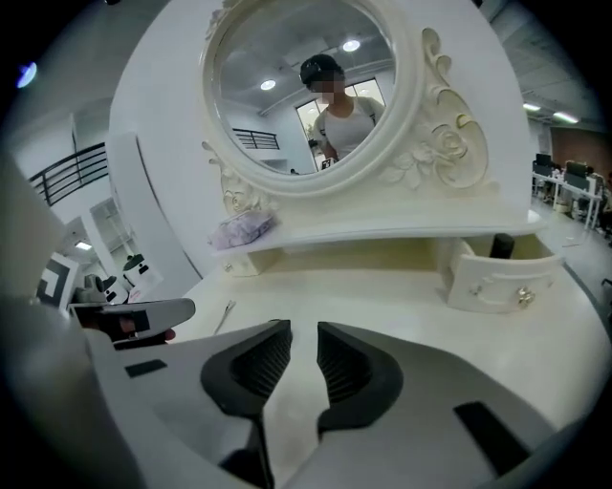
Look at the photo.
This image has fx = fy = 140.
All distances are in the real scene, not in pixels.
(1) Give me the direct distance from the point at (393, 298) to the point at (296, 298).
Solution: About 15.7 cm.
(2) How distant is the point at (249, 142) from the point at (285, 295)?
Solution: About 548.9 cm.
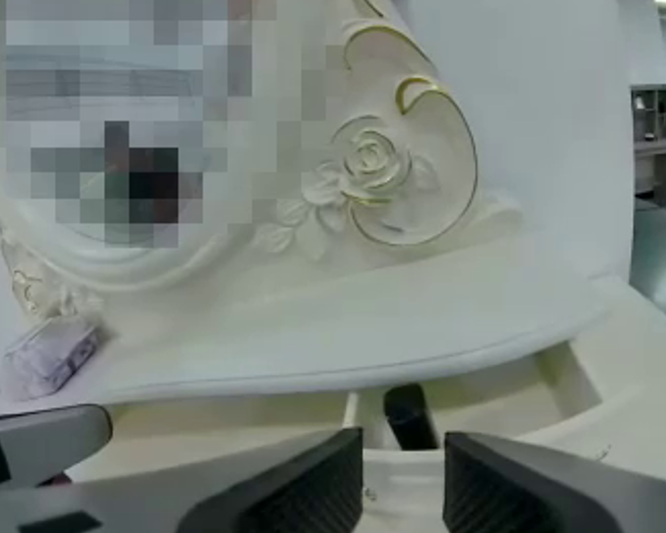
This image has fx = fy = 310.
(3) Give me the direct distance from the point at (414, 484) to the point at (488, 130).
Solution: About 26.6 cm.
(4) How distant is the point at (216, 93) from the point at (306, 50)?
Solution: About 8.1 cm.
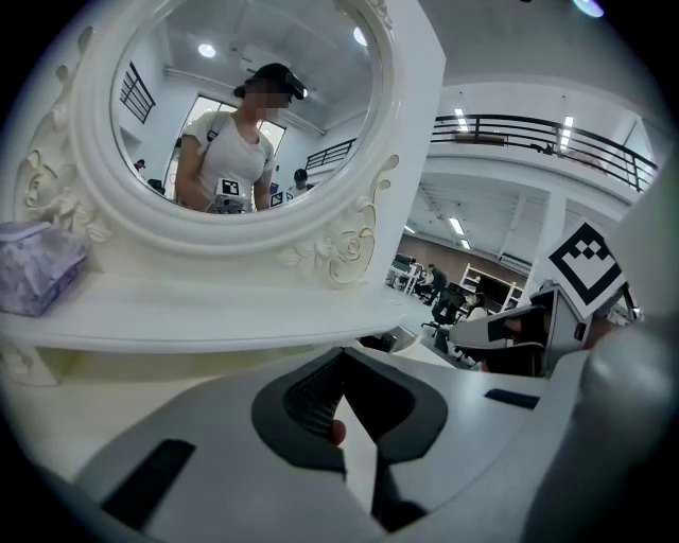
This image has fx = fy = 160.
(5) Give me the direct distance from the point at (334, 361) to the point at (309, 255).
Solution: About 20.8 cm.
(6) How distant is the point at (486, 263) from the point at (332, 284)?
Solution: About 558.6 cm.
